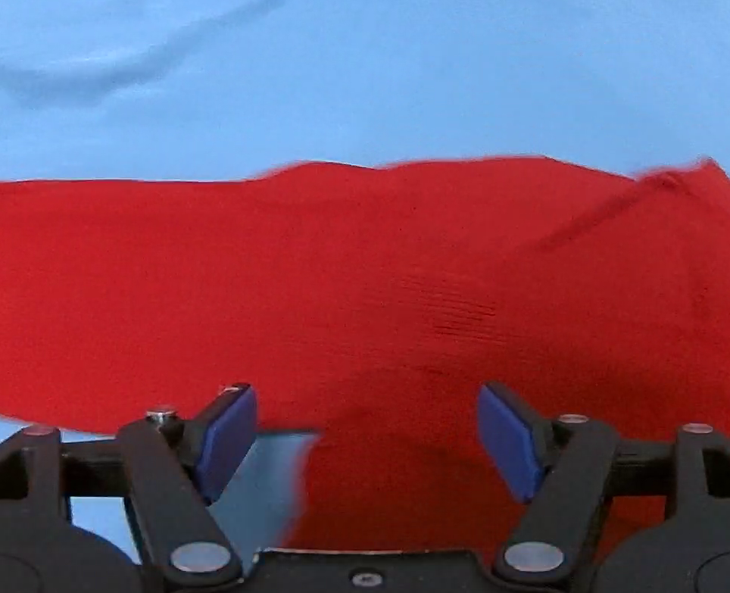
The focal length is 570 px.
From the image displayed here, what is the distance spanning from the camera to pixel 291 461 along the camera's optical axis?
0.730 feet

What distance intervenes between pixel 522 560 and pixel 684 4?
528 millimetres

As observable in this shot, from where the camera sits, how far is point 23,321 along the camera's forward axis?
231 millimetres

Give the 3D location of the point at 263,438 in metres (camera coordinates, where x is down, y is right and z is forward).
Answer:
(0.059, -0.042, 0.226)

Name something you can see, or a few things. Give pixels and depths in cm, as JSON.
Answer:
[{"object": "blue bedsheet", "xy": [374, 6], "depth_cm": 34.9}, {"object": "red garment", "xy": [297, 271], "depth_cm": 25.6}]

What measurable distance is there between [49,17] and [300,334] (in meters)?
0.29

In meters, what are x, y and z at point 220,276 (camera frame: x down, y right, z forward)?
(-0.009, -0.065, 0.250)

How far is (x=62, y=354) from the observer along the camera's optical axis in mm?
227

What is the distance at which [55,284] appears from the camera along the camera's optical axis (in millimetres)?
240

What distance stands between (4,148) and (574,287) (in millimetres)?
326

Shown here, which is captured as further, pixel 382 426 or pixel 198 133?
pixel 198 133

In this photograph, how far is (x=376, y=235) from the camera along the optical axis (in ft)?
0.88

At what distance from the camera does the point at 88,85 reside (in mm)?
297

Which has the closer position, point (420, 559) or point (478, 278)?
point (420, 559)

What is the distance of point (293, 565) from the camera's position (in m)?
0.06

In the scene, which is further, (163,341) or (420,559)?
(163,341)

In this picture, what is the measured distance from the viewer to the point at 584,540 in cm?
6.6

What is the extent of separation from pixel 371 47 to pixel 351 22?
0.03 metres
